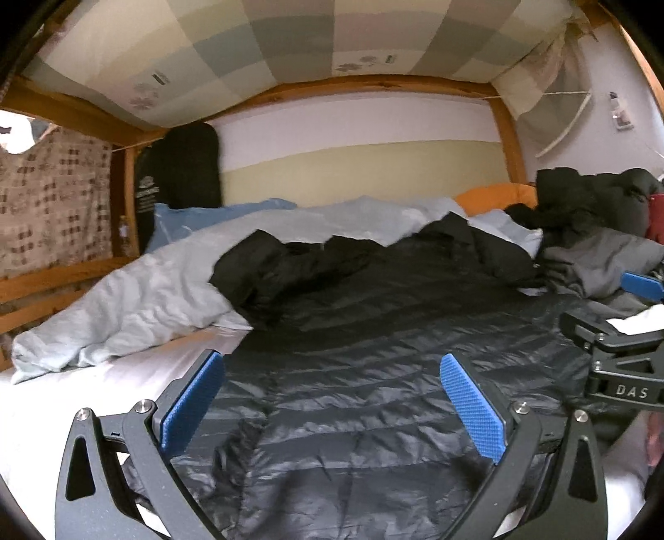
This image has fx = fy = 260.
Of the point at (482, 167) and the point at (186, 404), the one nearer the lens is the point at (186, 404).
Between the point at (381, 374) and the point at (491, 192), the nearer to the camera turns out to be the point at (381, 374).
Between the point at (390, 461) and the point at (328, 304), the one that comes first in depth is the point at (390, 461).
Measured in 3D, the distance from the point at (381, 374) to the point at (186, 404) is 0.218 metres.
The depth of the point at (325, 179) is 1.021 metres.
